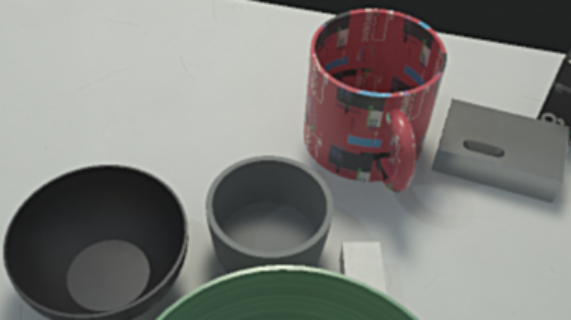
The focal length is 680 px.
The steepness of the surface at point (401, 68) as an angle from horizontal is 90 deg.
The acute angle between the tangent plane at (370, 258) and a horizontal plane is 0 deg.
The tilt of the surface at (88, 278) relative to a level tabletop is 0 deg.
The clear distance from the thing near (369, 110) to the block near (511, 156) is 0.9 cm.
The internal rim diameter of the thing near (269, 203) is 6.2 cm.
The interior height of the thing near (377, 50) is 7.0 cm.
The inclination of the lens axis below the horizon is 49 deg.
